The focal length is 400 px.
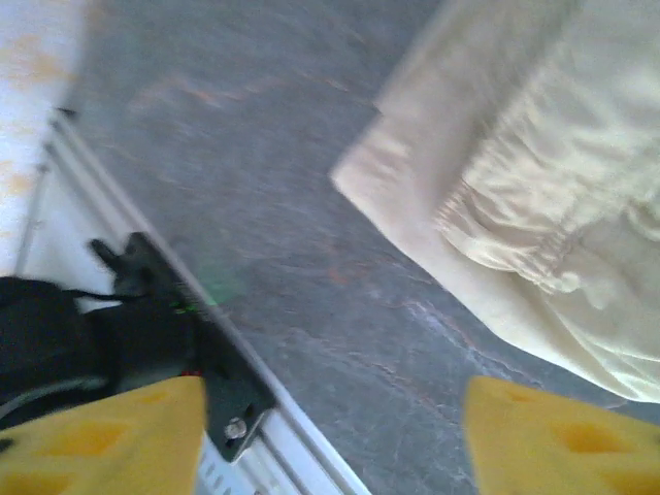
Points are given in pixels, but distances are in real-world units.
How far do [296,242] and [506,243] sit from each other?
0.131 m

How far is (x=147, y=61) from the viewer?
34.1 centimetres

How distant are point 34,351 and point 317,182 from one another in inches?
6.80

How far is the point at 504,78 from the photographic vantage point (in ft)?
0.590

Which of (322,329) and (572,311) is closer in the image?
(572,311)

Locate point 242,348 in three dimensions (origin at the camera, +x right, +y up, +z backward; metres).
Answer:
(-0.065, -0.073, -0.284)

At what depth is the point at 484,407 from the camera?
0.275 ft

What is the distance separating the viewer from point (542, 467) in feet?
0.203

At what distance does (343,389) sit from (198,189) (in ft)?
0.595

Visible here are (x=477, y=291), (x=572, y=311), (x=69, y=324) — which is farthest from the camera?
(x=69, y=324)

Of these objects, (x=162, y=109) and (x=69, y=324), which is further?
(x=162, y=109)

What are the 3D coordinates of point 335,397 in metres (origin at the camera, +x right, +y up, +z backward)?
(0.001, -0.091, -0.239)

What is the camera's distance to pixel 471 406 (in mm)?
92

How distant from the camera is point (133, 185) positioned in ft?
1.178

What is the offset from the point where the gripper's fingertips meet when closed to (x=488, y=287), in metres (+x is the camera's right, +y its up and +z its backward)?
(0.064, 0.017, -0.076)

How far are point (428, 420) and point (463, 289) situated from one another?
0.256 feet

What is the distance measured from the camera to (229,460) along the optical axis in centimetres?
28.2

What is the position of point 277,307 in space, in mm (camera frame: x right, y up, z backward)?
(-37, -42, -263)

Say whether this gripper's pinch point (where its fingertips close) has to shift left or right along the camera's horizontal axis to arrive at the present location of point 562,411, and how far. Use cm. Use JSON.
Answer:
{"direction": "right", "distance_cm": 4.1}

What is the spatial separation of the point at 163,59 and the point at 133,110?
58mm

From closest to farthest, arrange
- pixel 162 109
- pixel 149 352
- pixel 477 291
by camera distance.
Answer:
1. pixel 477 291
2. pixel 149 352
3. pixel 162 109

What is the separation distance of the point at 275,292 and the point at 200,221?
9.1 cm

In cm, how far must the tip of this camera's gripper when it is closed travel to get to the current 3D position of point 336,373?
15.0

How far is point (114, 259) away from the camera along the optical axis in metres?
0.351

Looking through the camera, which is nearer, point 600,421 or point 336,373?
point 600,421

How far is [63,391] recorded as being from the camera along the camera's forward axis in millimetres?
210

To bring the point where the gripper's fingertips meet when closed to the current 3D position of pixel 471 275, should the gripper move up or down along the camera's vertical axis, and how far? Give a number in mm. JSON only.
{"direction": "up", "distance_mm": 22}
